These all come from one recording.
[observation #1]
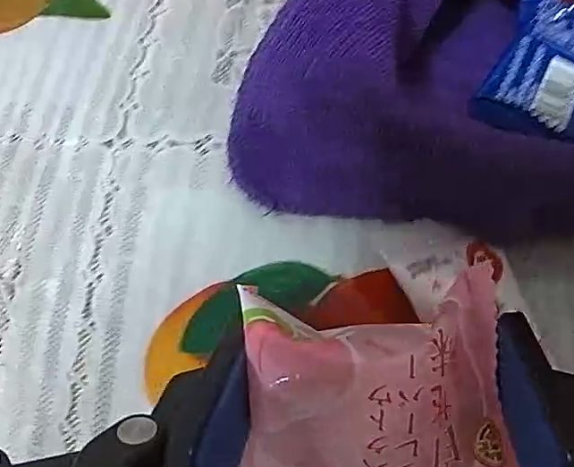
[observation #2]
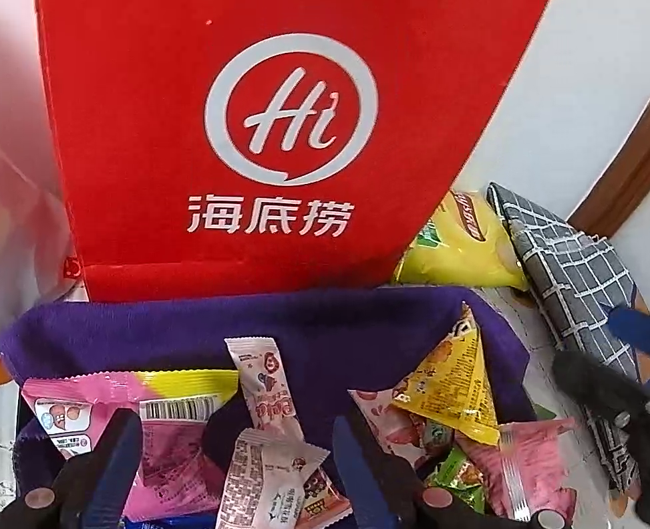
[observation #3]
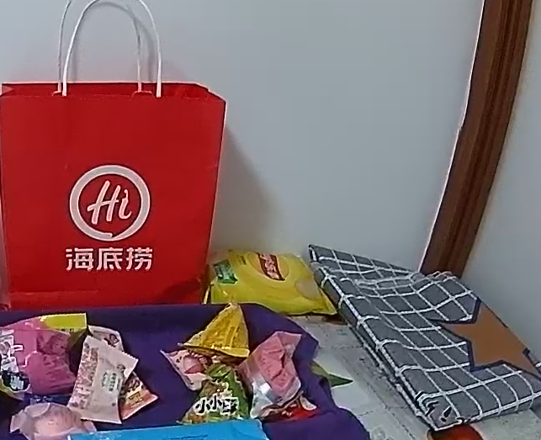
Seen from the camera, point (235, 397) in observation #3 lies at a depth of 44 cm.
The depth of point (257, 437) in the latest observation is 38 cm.
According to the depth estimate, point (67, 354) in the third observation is 44 cm from the camera.
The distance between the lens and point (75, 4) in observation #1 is 18 cm.
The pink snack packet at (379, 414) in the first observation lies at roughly 10 cm from the camera.
